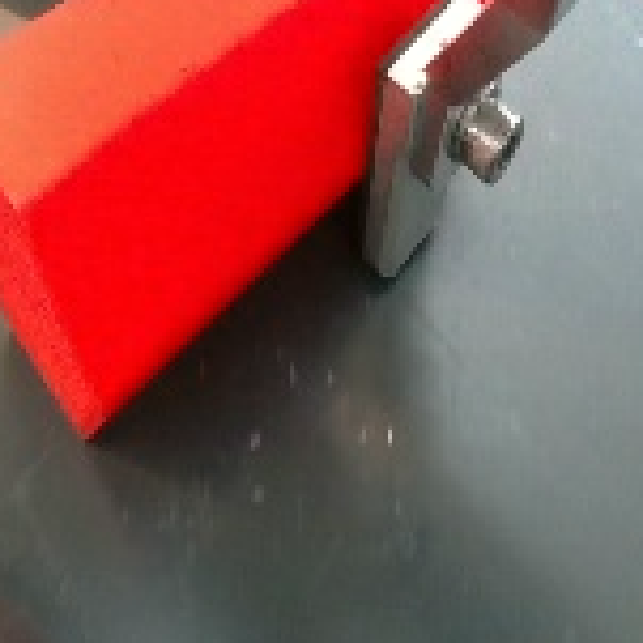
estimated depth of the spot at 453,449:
12.3 cm
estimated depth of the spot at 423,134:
12.0 cm
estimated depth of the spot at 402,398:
12.7 cm
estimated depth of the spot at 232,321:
13.1 cm
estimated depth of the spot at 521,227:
14.8 cm
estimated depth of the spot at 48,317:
10.0 cm
